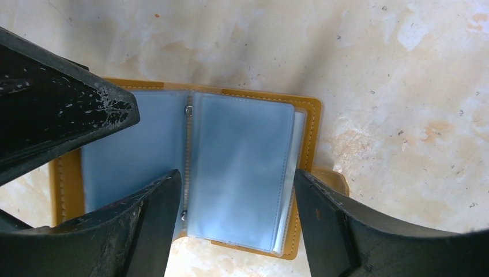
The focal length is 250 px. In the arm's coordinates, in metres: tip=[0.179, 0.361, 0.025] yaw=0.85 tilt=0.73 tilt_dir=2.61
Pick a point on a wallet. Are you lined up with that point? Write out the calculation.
Wallet: pixel (233, 135)
Spot straight below the gripper: (238, 173)
Gap right in the picture ≈ -0.003 m
Gap up in the picture ≈ 0.023 m
Picture right, in the arm's axes = (cos(yaw), sin(yaw)) = (cos(0.85), sin(0.85)) = (0.660, 0.751)
Picture up, in the arm's axes = (-sin(yaw), cos(yaw)) = (-0.751, 0.660)
Move = gap right * picture right + gap up * picture up = -0.003 * (0.660, 0.751) + 0.023 * (-0.751, 0.660) = (-0.019, 0.013) m
Goal = tip + move = (0.179, 0.361) + (-0.019, 0.013) = (0.160, 0.374) m
Length of the move = sqrt((-0.019)^2 + 0.013^2) = 0.023 m
Lined up (within 0.02 m)? 0.023 >= 0.02, so no
